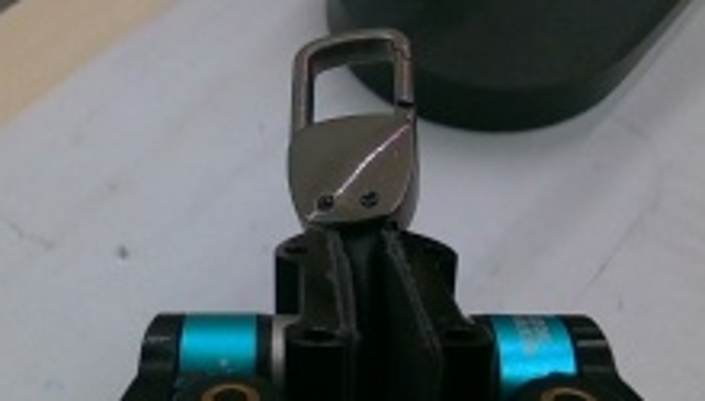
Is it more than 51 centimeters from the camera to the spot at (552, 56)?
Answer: Nope
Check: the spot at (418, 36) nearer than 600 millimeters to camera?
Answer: Yep
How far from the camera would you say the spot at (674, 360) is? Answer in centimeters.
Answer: 26.3 centimeters
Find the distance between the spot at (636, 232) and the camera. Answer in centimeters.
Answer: 29.3 centimeters
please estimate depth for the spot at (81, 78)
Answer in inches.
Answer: 12.9 inches
